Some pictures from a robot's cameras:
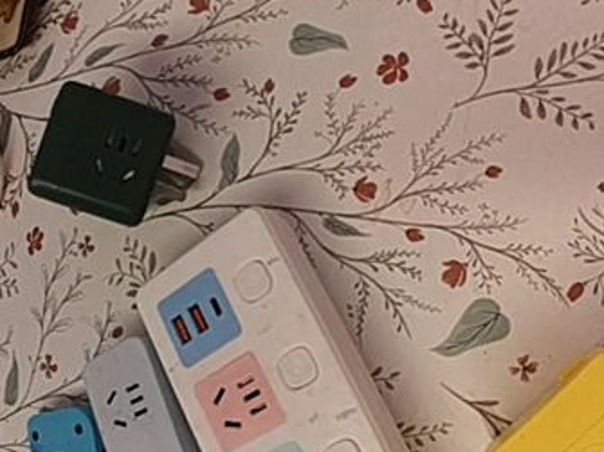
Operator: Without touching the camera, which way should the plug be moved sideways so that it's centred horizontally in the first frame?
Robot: Right.
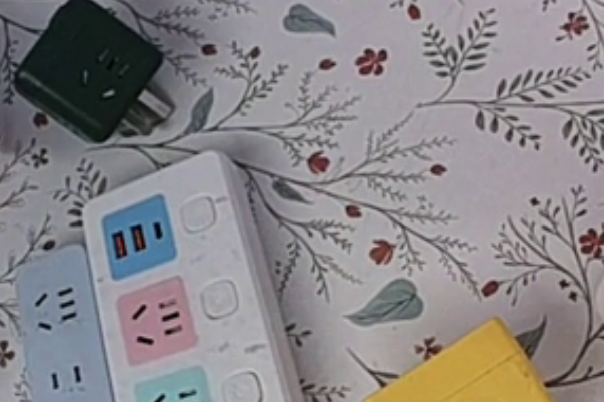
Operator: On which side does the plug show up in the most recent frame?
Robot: Left.
